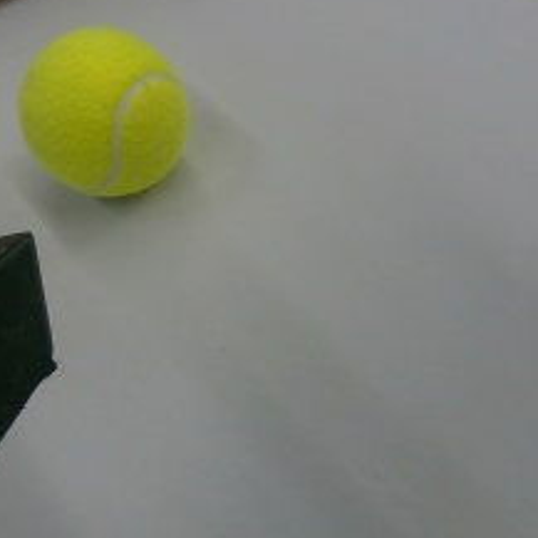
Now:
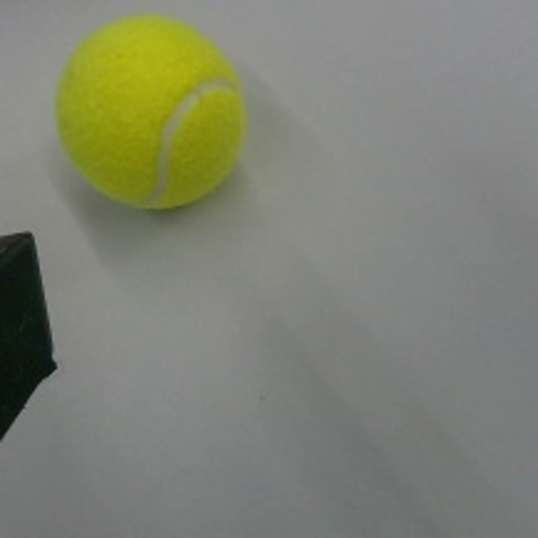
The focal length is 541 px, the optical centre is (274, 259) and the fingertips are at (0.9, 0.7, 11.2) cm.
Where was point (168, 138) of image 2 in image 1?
[120, 119]
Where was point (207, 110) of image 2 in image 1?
[152, 96]
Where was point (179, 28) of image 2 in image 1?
[125, 34]
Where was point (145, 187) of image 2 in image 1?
[101, 167]
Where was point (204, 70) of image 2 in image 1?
[147, 64]
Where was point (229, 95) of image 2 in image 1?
[171, 86]
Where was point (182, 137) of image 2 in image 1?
[132, 118]
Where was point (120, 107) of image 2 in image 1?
[76, 95]
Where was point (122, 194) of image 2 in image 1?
[82, 178]
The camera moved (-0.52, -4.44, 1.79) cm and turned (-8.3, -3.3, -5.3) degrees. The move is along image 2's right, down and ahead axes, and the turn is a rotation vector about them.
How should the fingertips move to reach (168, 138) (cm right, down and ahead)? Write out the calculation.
Match in image 1: (120, 119)
Lens distortion: small
Corrected for the turn = (120, 119) rotated by (8.3, 3.3, 5.3) degrees = (164, 21)
Parallax in y = 21 - 138 = -117 px
Pixels from centre = 21 - 259 = -238 px
Depth = (focal length · move down - pixels from centre · move ahead) / parallax = (541 · (-4.44) - (-238) · 1.79) / (-117) = (-2402.04 - (-426.02)) / (-117) = -1976.02 / (-117) = 16.9 cm
Right of the camera = (x - centre x) · depth / focal length = (168 - 274) · 16.9 / 541 = -3.3 cm
Down from the camera = (y - centre y) · depth / focal length = (138 - 259) · 16.9 / 541 = -3.8 cm
From the fingertips = (right, down, depth) - fingertips = (-3.3, -3.8, 16.9) - (0.9, 0.7, 11.2) = (-4.2, -4.5, 5.7) cm
If I closed now, would that point be between the fingertips? no
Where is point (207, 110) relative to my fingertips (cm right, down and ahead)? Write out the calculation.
Match in image 1: (152, 96)
Lens distortion: small
Corrected for the turn = (152, 96) rotated by (8.3, 3.3, 5.3) degrees = (198, -2)
Parallax in y = -2 - 110 = -112 px
Pixels from centre = -2 - 259 = -261 px
Depth = (focal length · move down - pixels from centre · move ahead) / parallax = (541 · (-4.44) - (-261) · 1.79) / (-112) = (-2402.04 - (-467.19)) / (-112) = -1934.85 / (-112) = 17.3 cm
Right of the camera = (x - centre x) · depth / focal length = (207 - 274) · 17.3 / 541 = -2.1 cm
Down from the camera = (y - centre y) · depth / focal length = (110 - 259) · 17.3 / 541 = -4.8 cm
From the fingertips = (right, down, depth) - fingertips = (-2.1, -4.8, 17.3) - (0.9, 0.7, 11.2) = (-3.0, -5.5, 6.1) cm
If I closed now, would that point be between the fingertips? no
